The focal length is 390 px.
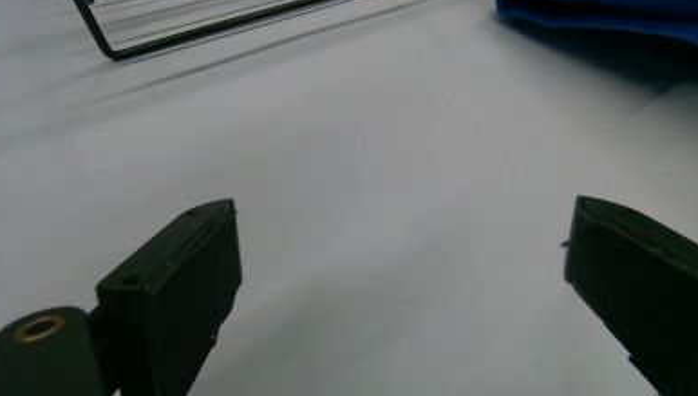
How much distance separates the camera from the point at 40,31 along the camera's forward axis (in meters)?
0.196

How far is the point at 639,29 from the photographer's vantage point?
191 millimetres

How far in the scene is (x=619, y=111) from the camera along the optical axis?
0.642 ft

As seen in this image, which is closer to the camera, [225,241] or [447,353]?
[225,241]

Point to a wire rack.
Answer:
(241, 13)

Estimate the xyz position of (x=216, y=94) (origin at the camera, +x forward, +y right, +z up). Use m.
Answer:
(0.180, -0.061, 0.047)

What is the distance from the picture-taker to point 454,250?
0.142 metres

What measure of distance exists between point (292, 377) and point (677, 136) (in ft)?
0.693

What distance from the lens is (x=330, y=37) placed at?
21.3 centimetres

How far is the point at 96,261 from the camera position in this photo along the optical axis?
13.0 cm

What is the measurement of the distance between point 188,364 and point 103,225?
89mm

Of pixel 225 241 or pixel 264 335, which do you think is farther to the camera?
pixel 264 335

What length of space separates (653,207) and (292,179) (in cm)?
15.2

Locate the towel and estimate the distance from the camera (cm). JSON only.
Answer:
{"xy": [631, 6], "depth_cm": 19.0}

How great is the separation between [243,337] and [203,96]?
0.366ft

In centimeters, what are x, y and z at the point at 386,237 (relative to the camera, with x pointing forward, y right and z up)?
(14.3, 1.4, -1.4)

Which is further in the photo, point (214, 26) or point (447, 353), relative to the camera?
point (214, 26)

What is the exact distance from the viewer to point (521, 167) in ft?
0.552

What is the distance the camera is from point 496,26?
9.20 inches
